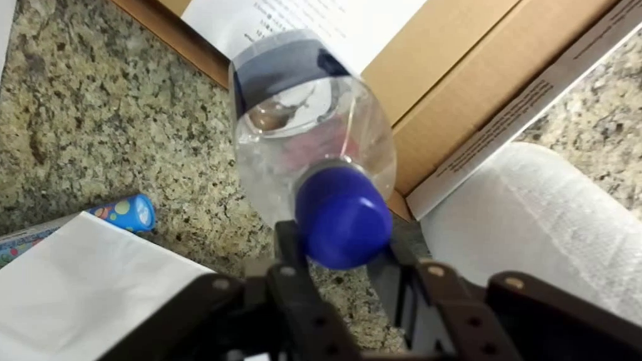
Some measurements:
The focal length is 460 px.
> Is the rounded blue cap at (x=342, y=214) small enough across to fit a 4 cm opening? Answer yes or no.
Yes.
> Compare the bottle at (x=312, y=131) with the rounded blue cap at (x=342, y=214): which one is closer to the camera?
rounded blue cap
